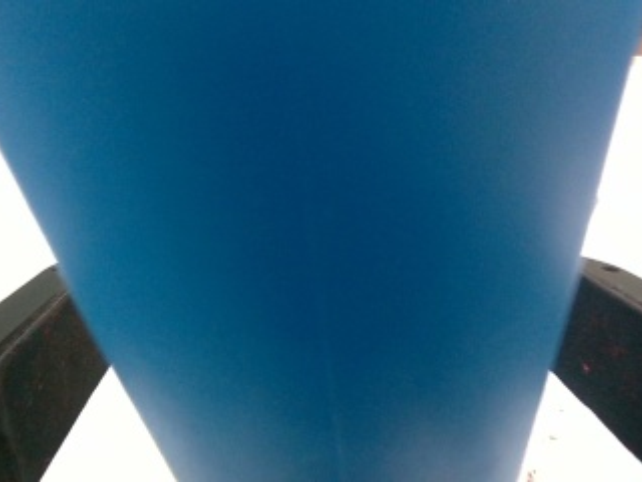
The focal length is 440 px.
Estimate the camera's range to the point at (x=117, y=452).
0.117 meters
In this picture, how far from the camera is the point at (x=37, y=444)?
0.061 meters
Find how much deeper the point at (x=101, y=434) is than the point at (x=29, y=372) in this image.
0.062 meters
